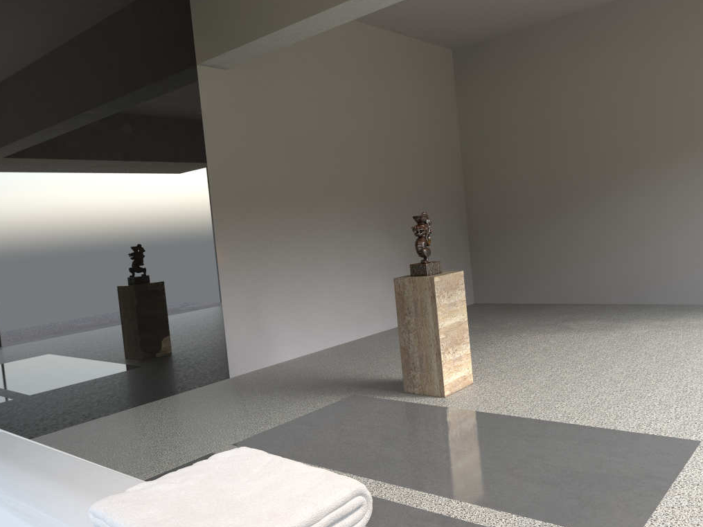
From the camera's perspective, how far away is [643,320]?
17.2ft

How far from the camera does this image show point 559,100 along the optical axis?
6.43 m

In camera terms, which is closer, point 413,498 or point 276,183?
point 413,498

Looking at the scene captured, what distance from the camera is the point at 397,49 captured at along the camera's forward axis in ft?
20.8

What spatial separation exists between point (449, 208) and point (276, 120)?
2.67 metres

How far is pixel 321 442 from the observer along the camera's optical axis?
2971 mm

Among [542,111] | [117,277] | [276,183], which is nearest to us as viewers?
[117,277]

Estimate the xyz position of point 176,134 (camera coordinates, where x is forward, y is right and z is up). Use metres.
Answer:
(4.31, -1.23, 0.91)

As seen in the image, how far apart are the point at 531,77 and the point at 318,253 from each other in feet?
10.5

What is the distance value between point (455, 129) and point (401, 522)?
573 centimetres

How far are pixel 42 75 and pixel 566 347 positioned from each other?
3.92 meters

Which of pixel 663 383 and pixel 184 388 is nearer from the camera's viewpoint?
pixel 663 383

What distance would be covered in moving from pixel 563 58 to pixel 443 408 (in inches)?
179

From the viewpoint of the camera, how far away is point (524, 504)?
2.14 meters

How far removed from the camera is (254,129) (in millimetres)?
4847

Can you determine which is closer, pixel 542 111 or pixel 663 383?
pixel 663 383

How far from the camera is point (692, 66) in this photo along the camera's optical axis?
5606 mm

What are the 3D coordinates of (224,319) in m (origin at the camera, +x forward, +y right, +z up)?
(4.56, -0.94, -0.42)

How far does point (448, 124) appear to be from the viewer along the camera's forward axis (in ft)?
23.2

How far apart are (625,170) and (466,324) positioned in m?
3.35

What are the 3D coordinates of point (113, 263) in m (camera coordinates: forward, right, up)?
(3.91, -1.52, 0.00)

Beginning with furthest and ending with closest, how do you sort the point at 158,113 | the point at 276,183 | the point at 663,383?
1. the point at 276,183
2. the point at 158,113
3. the point at 663,383

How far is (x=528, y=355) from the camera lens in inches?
172
